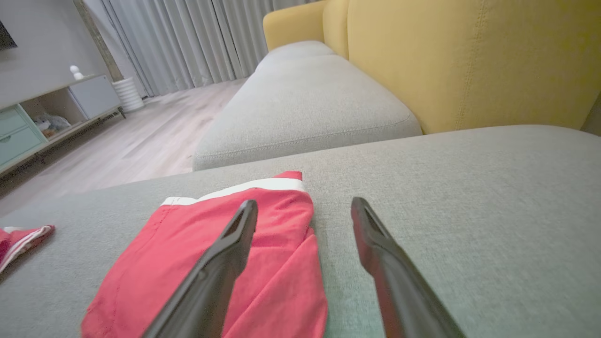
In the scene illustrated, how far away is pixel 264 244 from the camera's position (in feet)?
0.566

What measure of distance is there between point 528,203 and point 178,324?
0.922ft

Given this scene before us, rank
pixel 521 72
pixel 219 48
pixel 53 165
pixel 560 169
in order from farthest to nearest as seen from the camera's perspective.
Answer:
pixel 219 48 → pixel 53 165 → pixel 521 72 → pixel 560 169

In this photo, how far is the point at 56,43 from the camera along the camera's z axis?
7.049ft

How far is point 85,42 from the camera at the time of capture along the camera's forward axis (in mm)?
2463

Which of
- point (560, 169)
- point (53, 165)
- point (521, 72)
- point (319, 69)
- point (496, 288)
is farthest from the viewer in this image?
point (53, 165)

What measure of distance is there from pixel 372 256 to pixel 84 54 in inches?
146.46

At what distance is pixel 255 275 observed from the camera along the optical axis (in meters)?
0.155

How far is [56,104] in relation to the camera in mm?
1992

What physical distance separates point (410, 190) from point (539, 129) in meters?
0.284

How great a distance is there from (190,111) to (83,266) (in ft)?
7.807

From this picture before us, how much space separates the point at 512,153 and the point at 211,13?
3.706 m

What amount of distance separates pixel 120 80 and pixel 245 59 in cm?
155.9

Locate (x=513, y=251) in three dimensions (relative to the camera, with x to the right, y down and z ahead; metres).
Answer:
(0.159, 0.048, 0.169)

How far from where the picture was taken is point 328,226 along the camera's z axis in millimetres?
219

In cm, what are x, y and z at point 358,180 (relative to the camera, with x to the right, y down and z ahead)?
(6.7, -1.0, 27.5)

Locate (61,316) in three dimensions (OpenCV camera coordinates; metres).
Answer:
(-0.209, 0.112, 0.190)

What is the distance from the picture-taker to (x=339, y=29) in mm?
1417

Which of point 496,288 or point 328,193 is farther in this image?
point 328,193

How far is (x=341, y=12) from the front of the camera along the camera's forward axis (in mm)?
1327

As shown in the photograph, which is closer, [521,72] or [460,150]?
[460,150]

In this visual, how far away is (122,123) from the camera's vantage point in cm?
243.4

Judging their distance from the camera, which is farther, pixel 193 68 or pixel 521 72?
pixel 193 68
